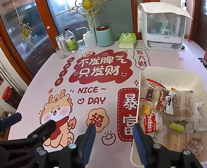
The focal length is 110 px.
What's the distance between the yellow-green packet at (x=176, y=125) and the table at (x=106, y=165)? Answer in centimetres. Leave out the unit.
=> 23.2
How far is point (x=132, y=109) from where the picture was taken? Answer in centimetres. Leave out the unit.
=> 34.2
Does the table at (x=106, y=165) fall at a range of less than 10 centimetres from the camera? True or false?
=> False
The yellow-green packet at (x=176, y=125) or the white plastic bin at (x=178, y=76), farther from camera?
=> white plastic bin
